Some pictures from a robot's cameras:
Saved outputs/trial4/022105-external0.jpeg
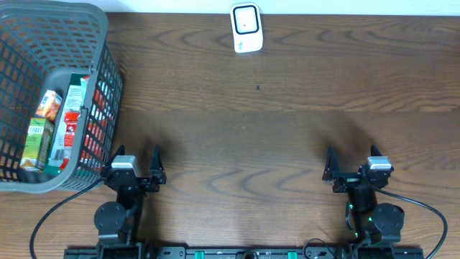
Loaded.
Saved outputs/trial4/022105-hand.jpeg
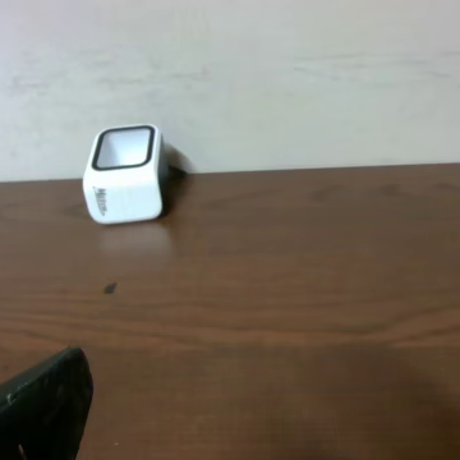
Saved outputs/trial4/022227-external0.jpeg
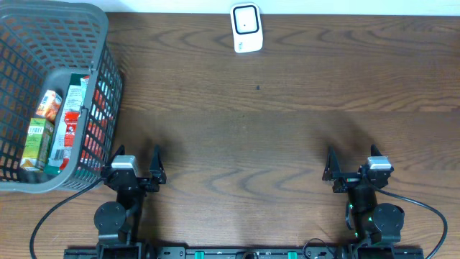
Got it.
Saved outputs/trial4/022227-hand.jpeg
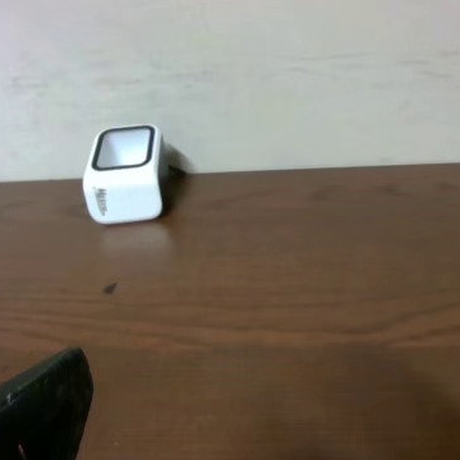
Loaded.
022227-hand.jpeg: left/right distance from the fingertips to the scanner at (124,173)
The arm's lateral step to align the jaws with the scanner at (124,173) is 19.5 cm to the left.

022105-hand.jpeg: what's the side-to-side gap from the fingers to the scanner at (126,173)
The horizontal offset in the image from the tool tip to the scanner at (126,173) is 19.3 cm to the left.

